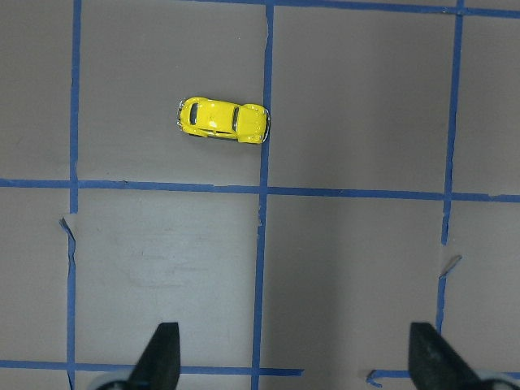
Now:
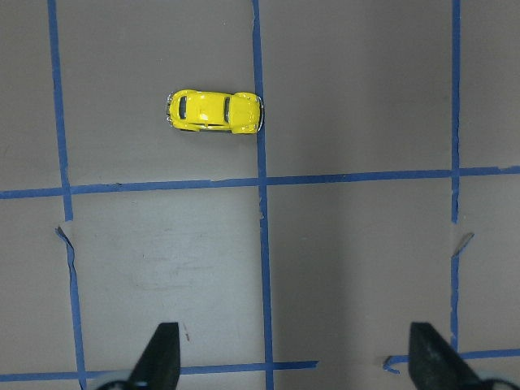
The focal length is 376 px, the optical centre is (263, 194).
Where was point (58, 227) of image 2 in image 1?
[62, 218]
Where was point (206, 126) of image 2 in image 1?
[214, 133]
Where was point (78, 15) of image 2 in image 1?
[101, 19]
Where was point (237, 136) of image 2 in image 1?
[243, 144]
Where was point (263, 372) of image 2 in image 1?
[249, 377]
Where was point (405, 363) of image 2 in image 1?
[388, 377]
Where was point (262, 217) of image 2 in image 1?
[260, 224]
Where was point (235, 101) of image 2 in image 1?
[243, 112]
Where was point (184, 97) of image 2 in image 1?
[195, 104]
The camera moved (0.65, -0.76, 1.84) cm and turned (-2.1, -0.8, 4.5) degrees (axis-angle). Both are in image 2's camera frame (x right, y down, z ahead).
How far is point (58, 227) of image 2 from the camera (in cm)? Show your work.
In image 1: (62, 218)
Lens distortion: small
Without the rotation = (62, 218) rotated by (2.1, 0.8, -4.5) degrees = (71, 219)
Parallax in x = 71 - 58 = 13 px
Pixels from centre = 71 - 263 = -192 px
Depth = (focal length * move right - pixels from centre * move ahead) / parallax = (376 * 0.65 - (-192) * 1.84) / 13 = (244.4 - (-353.28)) / 13 = 597.68 / 13 = 46.0 cm
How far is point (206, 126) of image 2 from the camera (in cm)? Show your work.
In image 1: (214, 133)
Lens distortion: small
Without the rotation = (214, 133) rotated by (2.1, 0.8, -4.5) degrees = (214, 123)
Parallax in x = 214 - 206 = 8 px, too small to triangulate
Depth: about 43.3 cm
